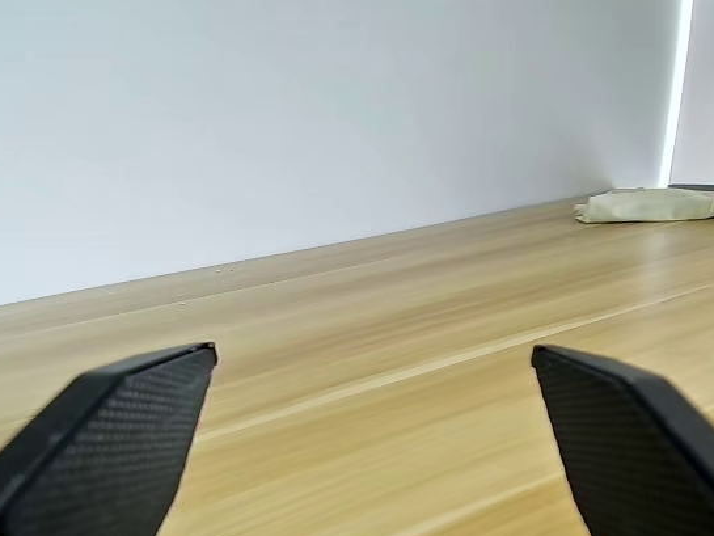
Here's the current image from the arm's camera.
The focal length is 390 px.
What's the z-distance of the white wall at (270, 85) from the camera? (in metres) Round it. 0.57 metres from the camera.
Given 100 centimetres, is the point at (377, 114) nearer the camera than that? yes
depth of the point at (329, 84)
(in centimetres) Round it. Depth: 59 centimetres.
